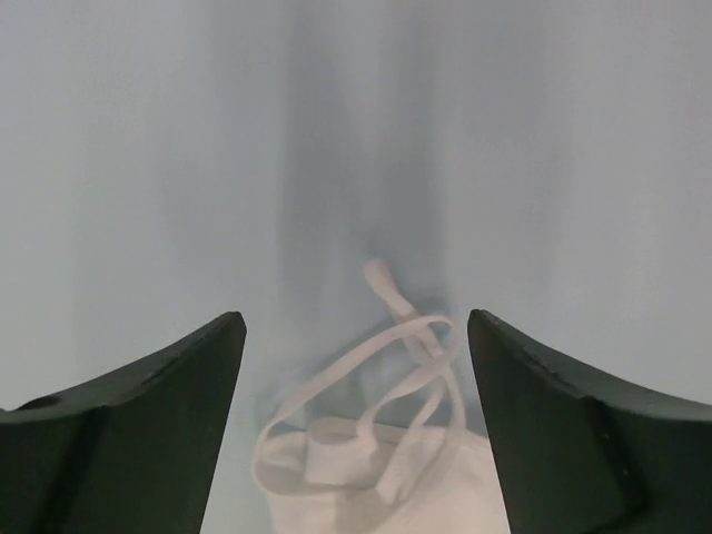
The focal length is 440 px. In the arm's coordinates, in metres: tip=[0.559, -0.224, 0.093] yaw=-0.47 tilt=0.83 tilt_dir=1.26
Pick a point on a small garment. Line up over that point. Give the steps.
Small garment: pixel (345, 475)
Spot straight below the gripper: (382, 295)
Error right in the image ≈ -0.021 m
Error up in the image ≈ -0.100 m
Image right, in the arm's axes = (cos(yaw), sin(yaw)) = (cos(-0.47), sin(-0.47)) = (0.892, -0.453)
Image up, in the arm's axes = (-sin(yaw), cos(yaw)) = (0.453, 0.892)
Move = error right * image right + error up * image up = -0.021 * (0.892, -0.453) + (-0.100) * (0.453, 0.892) = (-0.064, -0.080) m
Goal = tip + move = (0.559, -0.224) + (-0.064, -0.080) = (0.495, -0.304) m
Length of the move = sqrt((-0.064)^2 + (-0.080)^2) = 0.102 m
Already lined up (within 0.02 m)? 0.102 >= 0.02, so no
